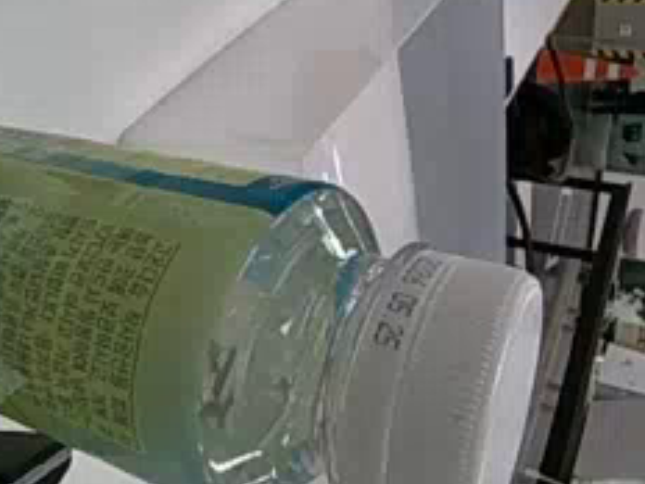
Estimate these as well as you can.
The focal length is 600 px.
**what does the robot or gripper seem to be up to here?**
probably approaching or handling a bottle

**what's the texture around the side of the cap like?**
fine ridges

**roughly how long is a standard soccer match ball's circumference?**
about 70 cm

**Please determine how far apart the bottle @ <56, 290> and pixel <298, 112> are. Use centimetres.**
14.0 cm

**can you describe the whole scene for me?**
a clear plastic bottle with a green label and a white cap lies sideways across the view, close to the camera. behind it are plain white and grey surfaces. on the right there's a cluttered background with a black frame and a bit of orange-red.

**i need the depth for the bottle @ <56, 290>
Use centimetres.**
9.1 cm

